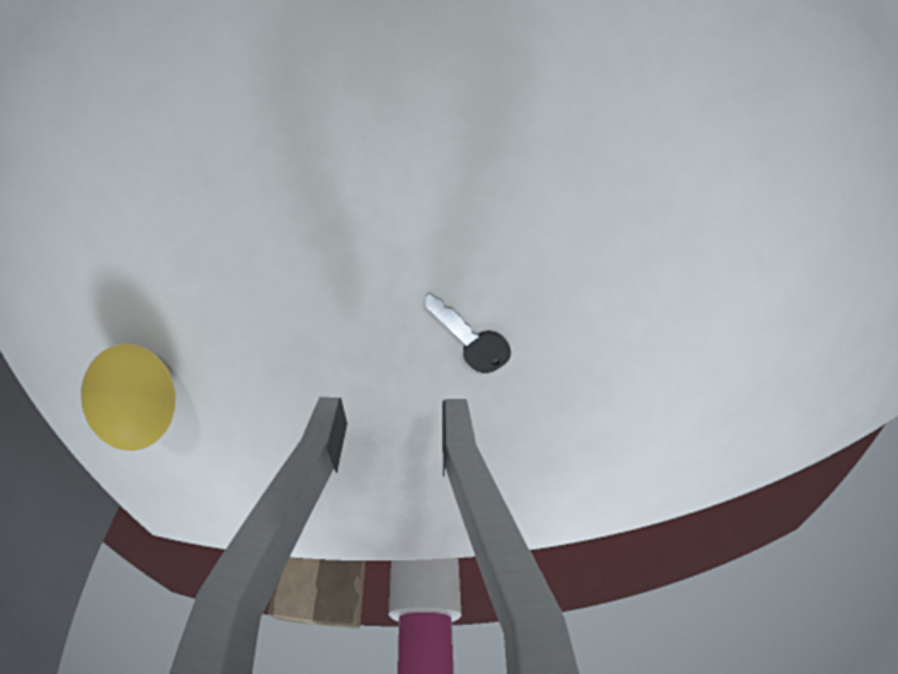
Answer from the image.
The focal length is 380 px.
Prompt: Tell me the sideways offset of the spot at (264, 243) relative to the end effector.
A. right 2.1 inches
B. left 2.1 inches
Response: B.

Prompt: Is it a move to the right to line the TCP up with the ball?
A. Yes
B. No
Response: B.

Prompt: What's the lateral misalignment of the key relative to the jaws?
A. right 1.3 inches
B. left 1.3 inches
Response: A.

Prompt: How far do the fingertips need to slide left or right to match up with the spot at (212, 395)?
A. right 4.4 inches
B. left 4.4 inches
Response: B.

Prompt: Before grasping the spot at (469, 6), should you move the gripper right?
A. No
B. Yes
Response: B.

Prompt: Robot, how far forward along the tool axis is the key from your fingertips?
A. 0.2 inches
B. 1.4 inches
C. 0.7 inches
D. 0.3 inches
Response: B.

